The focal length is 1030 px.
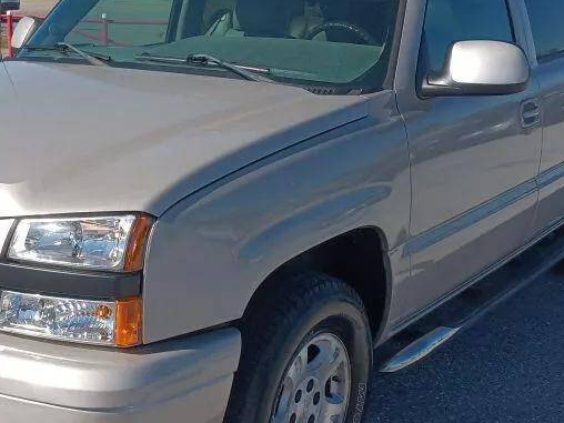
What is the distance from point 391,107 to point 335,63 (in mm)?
310

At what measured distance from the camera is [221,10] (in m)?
4.18

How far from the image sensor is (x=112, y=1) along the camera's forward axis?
4552 mm

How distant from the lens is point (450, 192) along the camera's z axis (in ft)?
12.8

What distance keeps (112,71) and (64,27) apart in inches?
27.4

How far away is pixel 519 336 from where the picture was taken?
5.25 m

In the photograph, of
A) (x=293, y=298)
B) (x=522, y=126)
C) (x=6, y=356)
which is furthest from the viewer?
(x=522, y=126)

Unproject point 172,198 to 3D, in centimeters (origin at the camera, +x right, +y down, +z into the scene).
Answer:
(-28, -3, 263)

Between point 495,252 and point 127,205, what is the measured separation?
2.32m

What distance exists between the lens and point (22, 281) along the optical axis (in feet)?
8.40

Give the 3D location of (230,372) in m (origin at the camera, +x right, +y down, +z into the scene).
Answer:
(-0.14, 0.43, 2.77)

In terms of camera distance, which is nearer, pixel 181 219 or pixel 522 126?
pixel 181 219

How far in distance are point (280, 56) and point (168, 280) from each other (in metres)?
1.45

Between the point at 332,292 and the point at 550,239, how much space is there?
2754 mm

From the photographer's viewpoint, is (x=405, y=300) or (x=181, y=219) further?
(x=405, y=300)

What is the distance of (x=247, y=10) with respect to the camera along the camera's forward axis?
13.4 feet

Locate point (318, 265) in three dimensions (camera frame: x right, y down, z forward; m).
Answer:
(0.12, 0.18, 3.48)

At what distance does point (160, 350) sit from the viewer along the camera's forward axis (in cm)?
262

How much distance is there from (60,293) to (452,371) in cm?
264

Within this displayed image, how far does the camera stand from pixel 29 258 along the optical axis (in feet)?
8.49

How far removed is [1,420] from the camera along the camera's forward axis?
2559mm

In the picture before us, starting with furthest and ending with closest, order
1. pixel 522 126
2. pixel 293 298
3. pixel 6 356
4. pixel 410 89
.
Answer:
pixel 522 126, pixel 410 89, pixel 293 298, pixel 6 356

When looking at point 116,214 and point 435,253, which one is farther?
point 435,253
